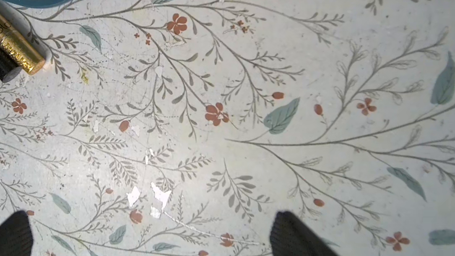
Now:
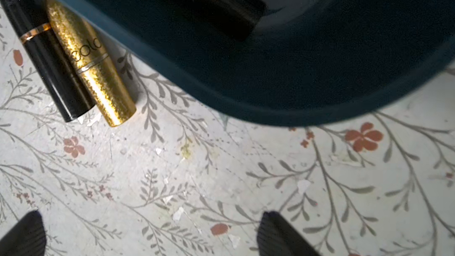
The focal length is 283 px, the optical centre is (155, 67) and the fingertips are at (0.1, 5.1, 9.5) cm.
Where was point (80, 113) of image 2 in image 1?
[8, 71]
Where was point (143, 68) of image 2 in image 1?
[42, 33]
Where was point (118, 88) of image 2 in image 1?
[27, 47]
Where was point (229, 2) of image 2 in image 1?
out of view
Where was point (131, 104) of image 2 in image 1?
[40, 57]
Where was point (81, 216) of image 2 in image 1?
[38, 157]
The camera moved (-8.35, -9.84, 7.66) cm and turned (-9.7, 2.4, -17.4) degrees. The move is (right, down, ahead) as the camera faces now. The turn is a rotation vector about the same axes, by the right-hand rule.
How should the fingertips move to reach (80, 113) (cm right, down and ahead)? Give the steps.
In image 1: (8, 71)
Lens distortion: small
With the camera's turn undone = (8, 71) rotated by (9.7, -2.4, 17.4) degrees = (2, -26)
Disparity in y = -26 - 113 = -139 px
Pixels from centre = -26 - 67 = -93 px
Depth = (focal length * move down - pixels from centre * move ahead) / disparity = (283 * (-9.84) - (-93) * 7.66) / (-139) = (-2784.72 - (-712.38)) / (-139) = -2072.34 / (-139) = 14.9 cm
Right of the camera ≈ -4.0 cm
Down from the camera ≈ 2.2 cm
From the fingertips = (right, down, depth) - fingertips = (-4.0, 2.2, 14.9) - (0.1, 5.1, 9.5) = (-4.1, -2.9, 5.4) cm
Would the fingertips close on that exact spot? no
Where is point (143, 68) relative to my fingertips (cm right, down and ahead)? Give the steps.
In image 1: (42, 33)
Lens distortion: small
With the camera's turn undone = (42, 33) rotated by (9.7, -2.4, 17.4) degrees = (46, -54)
Disparity in y = -54 - 68 = -122 px
Pixels from centre = -54 - 67 = -121 px
Depth = (focal length * move down - pixels from centre * move ahead) / disparity = (283 * (-9.84) - (-121) * 7.66) / (-122) = (-2784.72 - (-926.86)) / (-122) = -1857.86 / (-122) = 15.2 cm
Right of the camera = (x - centre x) * depth / focal length = (143 - 155) * 15.2 / 283 = -0.6 cm
Down from the camera = (y - centre y) * depth / focal length = (68 - 67) * 15.2 / 283 = 0.1 cm
From the fingertips = (right, down, depth) - fingertips = (-0.6, 0.1, 15.2) - (0.1, 5.1, 9.5) = (-0.7, -5.0, 5.7) cm
Would the fingertips close on that exact spot? no
